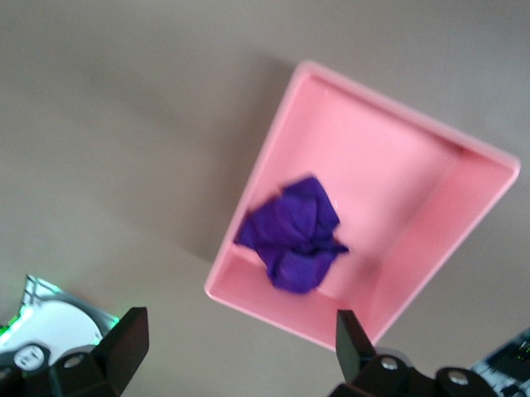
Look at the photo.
Input: Which would take more wrapping paper to cover completely, the cloth at (293, 236) or the pink bin at (397, 174)?
Output: the pink bin
Input: Suppose a drawer is sized exactly for the cloth at (293, 236). Could the pink bin at (397, 174) go in it?
Output: no
Input: To tow the pink bin at (397, 174) toward the nearer side edge of the picture, do you pull it left?
Output: no
